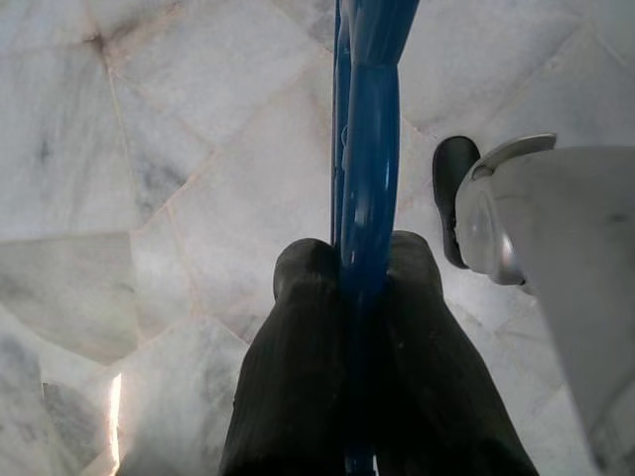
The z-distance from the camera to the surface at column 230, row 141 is 0.616 m.
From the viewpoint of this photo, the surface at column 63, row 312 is 0.746 m away.
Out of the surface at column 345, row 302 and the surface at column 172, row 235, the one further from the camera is the surface at column 172, row 235.
